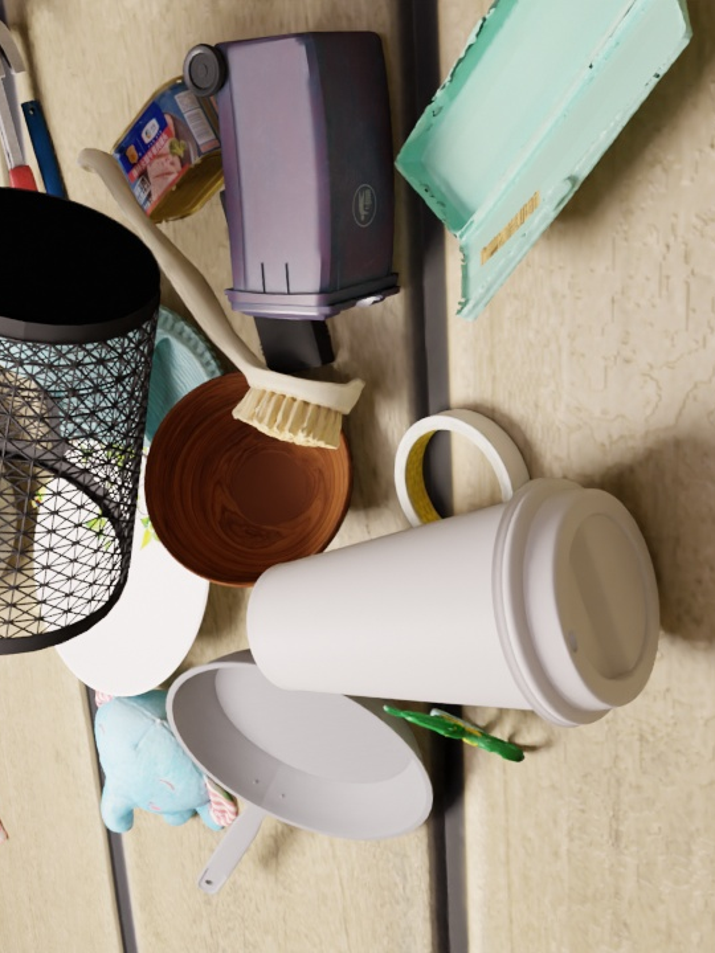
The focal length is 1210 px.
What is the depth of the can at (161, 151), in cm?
83.2
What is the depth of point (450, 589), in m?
0.632
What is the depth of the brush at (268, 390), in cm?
79.7
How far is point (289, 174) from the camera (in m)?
0.681
